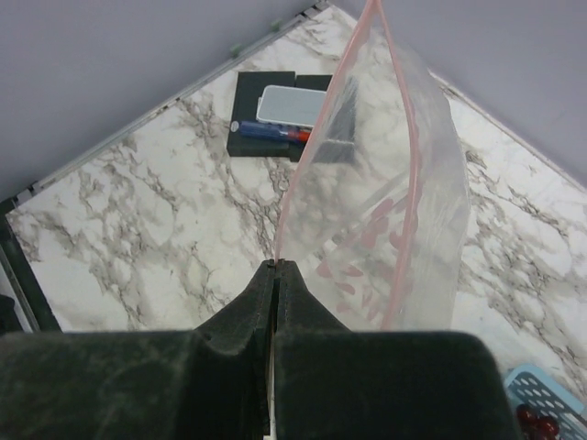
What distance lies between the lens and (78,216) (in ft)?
1.865

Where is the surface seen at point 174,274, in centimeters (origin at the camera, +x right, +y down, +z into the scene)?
(-17.6, 7.5, 51.8)

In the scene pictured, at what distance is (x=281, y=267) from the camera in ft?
0.440

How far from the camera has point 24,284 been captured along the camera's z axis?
0.533 metres

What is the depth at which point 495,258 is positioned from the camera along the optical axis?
491 millimetres

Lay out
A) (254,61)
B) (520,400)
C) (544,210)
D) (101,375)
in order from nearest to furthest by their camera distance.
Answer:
(101,375), (520,400), (544,210), (254,61)

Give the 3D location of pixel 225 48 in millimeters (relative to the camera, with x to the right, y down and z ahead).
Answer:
(-138, -338, 691)

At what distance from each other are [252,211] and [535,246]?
0.404 m

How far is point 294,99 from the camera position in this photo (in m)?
0.564

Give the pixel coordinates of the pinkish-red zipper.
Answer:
(412, 165)

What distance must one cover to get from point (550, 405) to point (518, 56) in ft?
1.434

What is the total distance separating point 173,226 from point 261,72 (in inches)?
11.86

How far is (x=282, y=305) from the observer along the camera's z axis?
9.5 cm

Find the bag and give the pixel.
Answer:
(385, 192)

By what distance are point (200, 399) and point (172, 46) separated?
0.693 metres

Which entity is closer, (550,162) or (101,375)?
(101,375)

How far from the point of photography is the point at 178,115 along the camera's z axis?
631 millimetres

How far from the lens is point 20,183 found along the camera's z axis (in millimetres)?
617

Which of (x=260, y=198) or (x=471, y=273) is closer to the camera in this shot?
(x=471, y=273)
